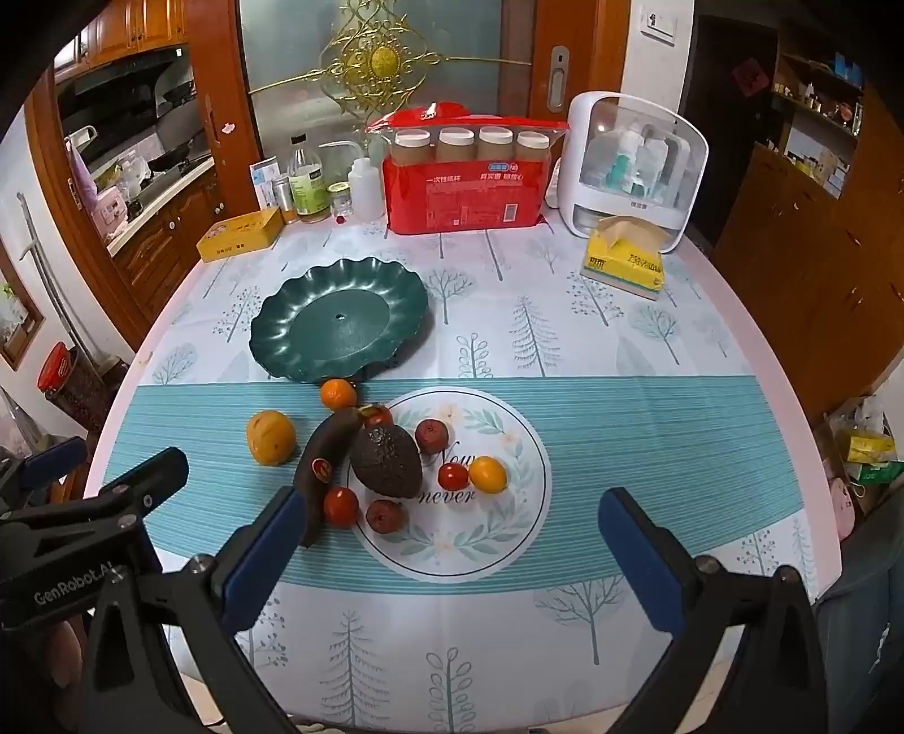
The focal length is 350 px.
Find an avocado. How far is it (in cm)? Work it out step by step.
Pixel: (384, 452)
Edge pixels: (386, 424), (386, 496)
Apparent span = 496 − 424 = 72 px
Real span ≈ 6.2 cm
Depth = focal length × real span / apparent span = 350 × 6.2 / 72 = 30.1 cm
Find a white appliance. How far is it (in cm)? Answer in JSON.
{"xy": [632, 159], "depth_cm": 48.6}
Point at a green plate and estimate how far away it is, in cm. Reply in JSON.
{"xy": [343, 317], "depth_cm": 44.1}
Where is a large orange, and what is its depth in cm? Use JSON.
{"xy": [337, 393], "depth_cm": 33.5}
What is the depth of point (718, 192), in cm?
155.9
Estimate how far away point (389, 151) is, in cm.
43.8
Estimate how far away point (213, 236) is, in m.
0.54
